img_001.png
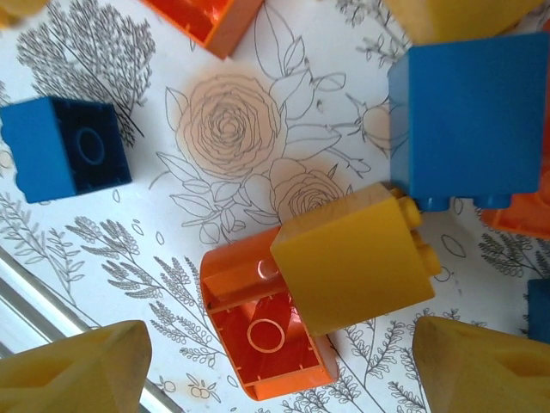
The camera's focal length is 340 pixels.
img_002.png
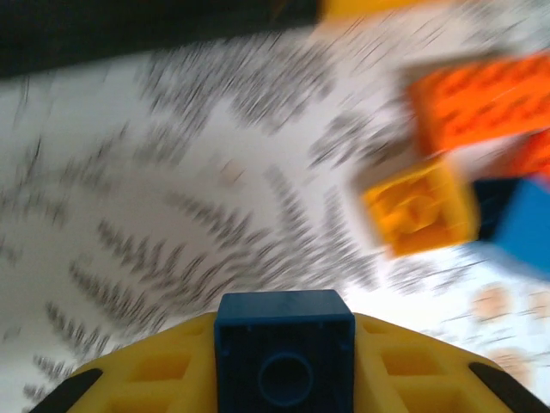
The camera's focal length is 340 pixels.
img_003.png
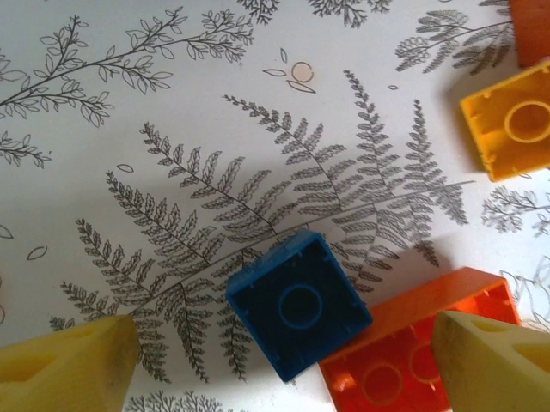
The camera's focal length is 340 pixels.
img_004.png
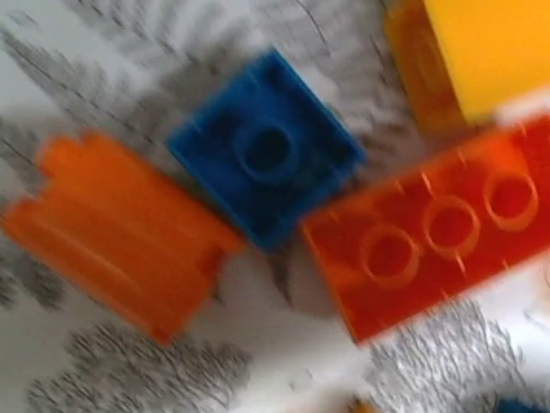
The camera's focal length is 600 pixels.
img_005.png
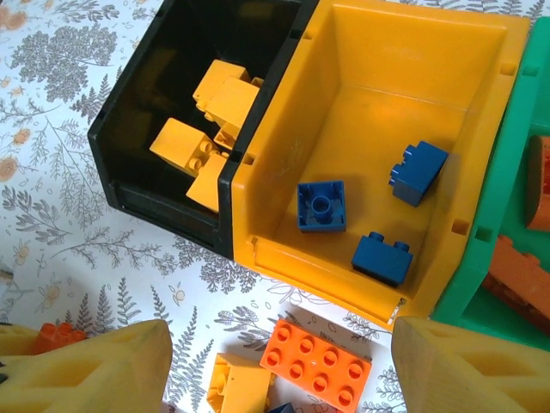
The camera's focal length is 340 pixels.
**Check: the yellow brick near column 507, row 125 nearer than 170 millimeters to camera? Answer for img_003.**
yes

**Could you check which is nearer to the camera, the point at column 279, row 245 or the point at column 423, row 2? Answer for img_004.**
the point at column 423, row 2

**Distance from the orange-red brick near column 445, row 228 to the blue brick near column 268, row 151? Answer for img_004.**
45 millimeters

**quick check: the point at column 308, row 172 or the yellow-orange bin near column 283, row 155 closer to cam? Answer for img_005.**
the yellow-orange bin near column 283, row 155

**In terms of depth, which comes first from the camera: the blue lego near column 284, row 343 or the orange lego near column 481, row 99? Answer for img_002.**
the blue lego

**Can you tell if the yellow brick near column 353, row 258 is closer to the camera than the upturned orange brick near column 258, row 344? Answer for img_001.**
yes

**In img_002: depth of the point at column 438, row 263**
154 millimeters

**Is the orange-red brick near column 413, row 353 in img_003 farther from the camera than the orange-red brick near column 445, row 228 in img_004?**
no

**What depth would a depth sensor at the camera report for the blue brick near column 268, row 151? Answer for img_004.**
137 millimeters

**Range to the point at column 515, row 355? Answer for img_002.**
160 millimeters

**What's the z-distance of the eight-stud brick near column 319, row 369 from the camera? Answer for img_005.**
205 millimeters

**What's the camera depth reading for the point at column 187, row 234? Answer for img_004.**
129 millimeters

